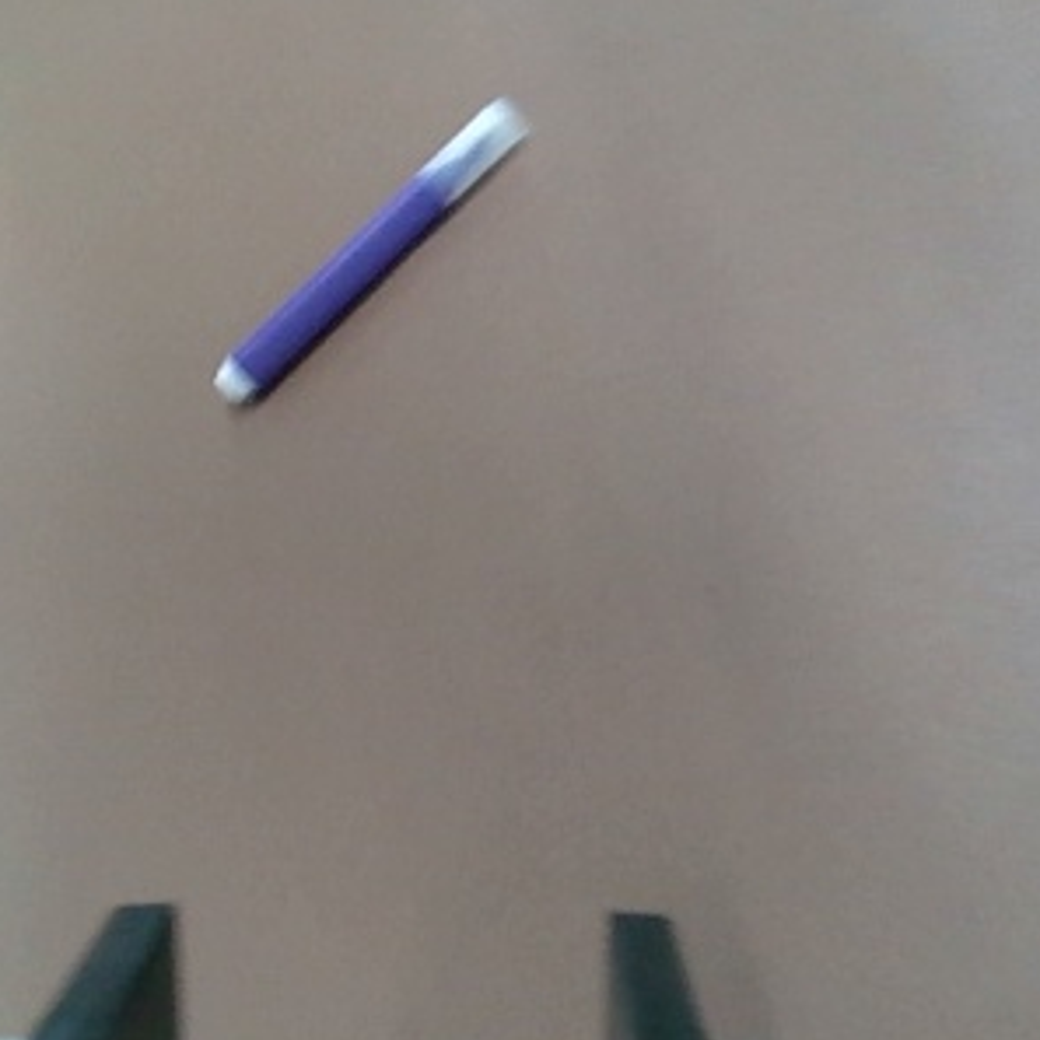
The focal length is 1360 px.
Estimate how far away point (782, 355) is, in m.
0.372
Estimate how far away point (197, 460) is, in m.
0.446
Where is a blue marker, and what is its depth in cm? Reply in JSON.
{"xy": [446, 180], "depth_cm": 44.8}
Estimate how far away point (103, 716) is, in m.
0.413
